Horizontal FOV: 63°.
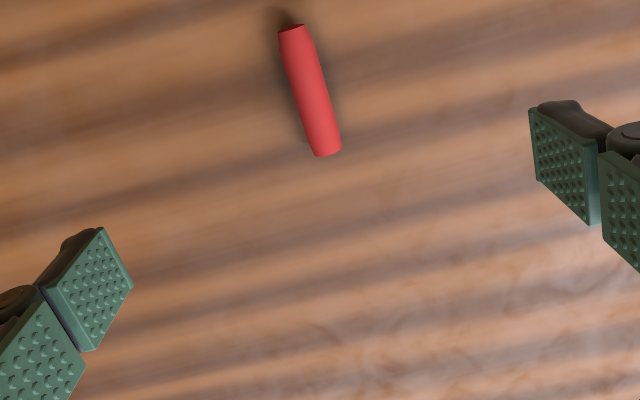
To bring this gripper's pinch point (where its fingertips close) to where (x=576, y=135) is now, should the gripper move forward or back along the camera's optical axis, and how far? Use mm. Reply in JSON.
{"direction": "back", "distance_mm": 38}

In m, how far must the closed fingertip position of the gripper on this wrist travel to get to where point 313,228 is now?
0.187

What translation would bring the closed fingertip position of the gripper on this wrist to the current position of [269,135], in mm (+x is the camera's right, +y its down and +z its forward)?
(-31, -41, 158)

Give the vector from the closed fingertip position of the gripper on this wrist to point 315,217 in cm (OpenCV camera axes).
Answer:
(-0.2, 1.1, 18.3)

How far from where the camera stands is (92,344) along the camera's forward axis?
0.151 meters

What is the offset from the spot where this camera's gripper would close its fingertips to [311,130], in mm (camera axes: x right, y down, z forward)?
(-4, -42, 138)

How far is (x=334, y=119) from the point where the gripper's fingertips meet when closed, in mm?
149

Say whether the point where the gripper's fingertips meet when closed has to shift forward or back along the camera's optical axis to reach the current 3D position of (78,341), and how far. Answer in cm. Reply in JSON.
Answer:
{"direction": "back", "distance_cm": 2.0}

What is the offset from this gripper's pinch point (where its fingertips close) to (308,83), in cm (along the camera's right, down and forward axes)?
(-0.5, -6.6, 12.5)

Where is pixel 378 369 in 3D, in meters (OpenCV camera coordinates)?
(0.046, 0.132, 0.410)

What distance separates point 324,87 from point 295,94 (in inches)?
0.68

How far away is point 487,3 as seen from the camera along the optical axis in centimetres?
29.8

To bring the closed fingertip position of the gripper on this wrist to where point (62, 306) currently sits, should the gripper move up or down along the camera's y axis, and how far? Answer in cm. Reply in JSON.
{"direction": "down", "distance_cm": 2.9}

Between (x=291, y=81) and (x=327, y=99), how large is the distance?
23 mm

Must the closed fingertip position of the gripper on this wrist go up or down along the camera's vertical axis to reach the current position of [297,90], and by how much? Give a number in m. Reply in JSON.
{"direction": "up", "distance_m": 0.063}

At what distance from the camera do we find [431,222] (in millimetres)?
356

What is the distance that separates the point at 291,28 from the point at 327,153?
74 mm

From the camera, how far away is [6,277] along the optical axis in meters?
0.369

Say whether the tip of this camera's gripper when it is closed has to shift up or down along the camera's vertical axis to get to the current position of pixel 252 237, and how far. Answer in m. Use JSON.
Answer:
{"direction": "down", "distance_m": 0.025}

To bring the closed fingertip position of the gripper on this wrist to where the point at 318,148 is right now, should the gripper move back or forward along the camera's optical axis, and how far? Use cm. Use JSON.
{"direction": "forward", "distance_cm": 14.3}
